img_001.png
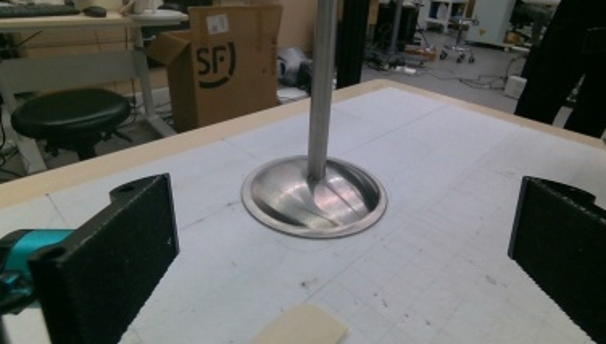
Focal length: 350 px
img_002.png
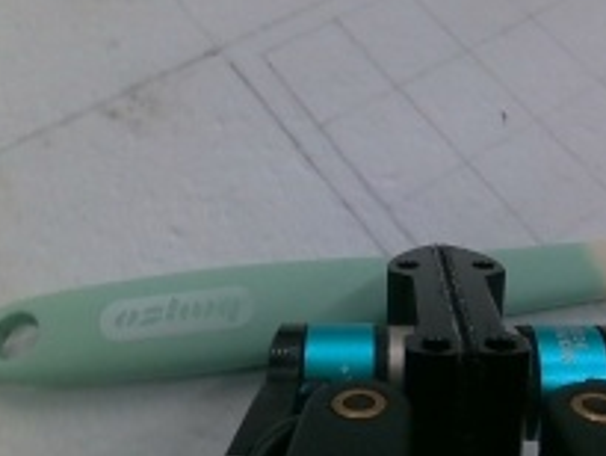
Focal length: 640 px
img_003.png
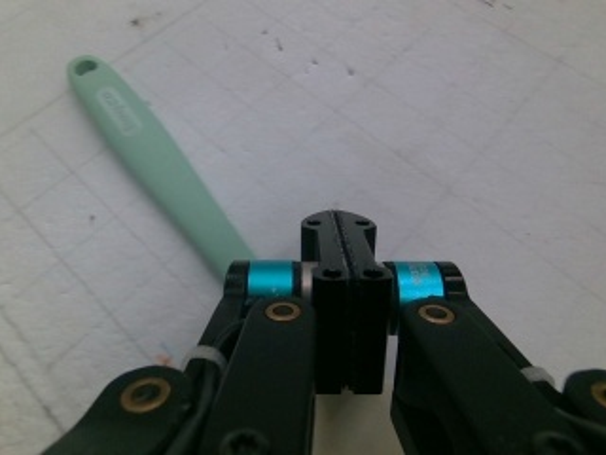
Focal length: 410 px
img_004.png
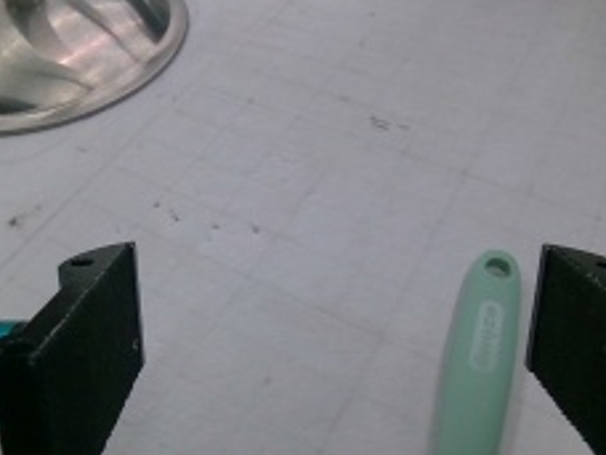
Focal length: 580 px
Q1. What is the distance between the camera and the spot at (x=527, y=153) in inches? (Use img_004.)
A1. 9.0 inches

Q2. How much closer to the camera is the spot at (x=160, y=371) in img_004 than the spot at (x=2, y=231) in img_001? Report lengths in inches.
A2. 4.9 inches

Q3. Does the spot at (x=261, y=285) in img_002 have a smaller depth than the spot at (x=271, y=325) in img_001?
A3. Yes

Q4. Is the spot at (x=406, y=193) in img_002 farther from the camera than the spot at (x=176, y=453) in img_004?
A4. No

